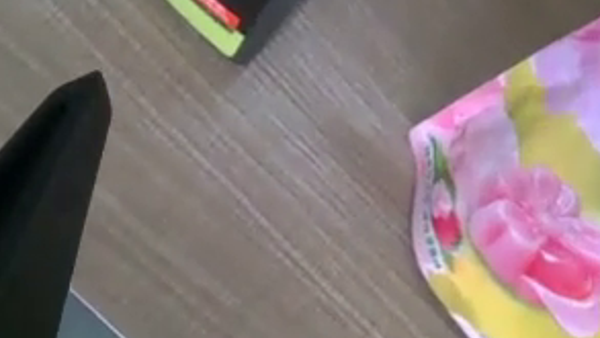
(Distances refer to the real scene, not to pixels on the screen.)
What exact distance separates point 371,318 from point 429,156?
2.64 inches

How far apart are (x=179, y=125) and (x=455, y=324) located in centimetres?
13.6

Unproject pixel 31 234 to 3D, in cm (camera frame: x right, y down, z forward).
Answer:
(-3.4, 0.8, 8.7)

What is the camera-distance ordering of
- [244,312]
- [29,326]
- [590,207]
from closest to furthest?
[29,326] → [590,207] → [244,312]

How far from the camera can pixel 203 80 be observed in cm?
25.3

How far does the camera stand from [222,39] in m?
0.238

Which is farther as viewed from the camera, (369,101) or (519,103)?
(369,101)

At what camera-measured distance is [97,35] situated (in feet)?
0.801

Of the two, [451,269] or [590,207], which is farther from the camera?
[451,269]

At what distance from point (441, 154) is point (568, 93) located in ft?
0.235

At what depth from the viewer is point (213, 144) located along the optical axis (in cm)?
25.3

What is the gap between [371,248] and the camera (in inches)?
10.47

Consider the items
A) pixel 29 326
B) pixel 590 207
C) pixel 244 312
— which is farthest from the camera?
pixel 244 312

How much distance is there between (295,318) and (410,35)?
12.4cm

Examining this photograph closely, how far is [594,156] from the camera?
0.186m

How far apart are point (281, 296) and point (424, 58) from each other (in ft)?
0.373

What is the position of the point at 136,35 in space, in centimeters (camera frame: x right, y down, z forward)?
(-6.0, -5.0, 24.8)

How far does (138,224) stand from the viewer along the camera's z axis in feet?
0.797

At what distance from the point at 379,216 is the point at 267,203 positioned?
1.83 inches

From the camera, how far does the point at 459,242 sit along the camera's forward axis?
0.244 metres

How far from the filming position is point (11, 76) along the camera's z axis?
236 millimetres

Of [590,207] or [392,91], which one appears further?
[392,91]

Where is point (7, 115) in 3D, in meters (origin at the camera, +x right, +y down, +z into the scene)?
(-0.102, -0.019, 0.234)
